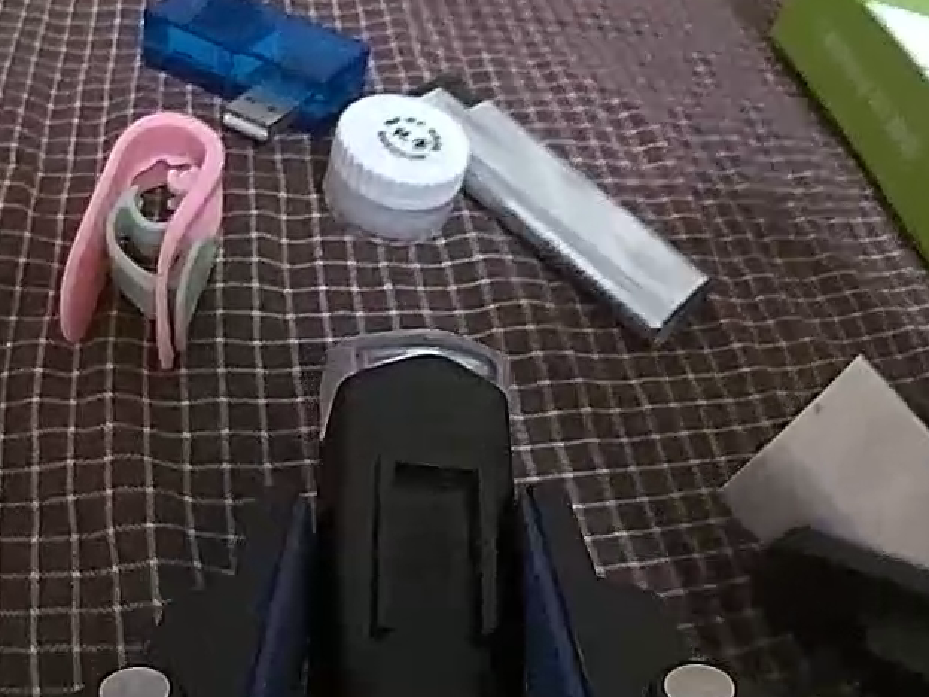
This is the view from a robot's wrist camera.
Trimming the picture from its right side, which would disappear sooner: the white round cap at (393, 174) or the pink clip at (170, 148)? The white round cap.
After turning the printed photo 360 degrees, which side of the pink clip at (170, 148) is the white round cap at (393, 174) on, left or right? Right.
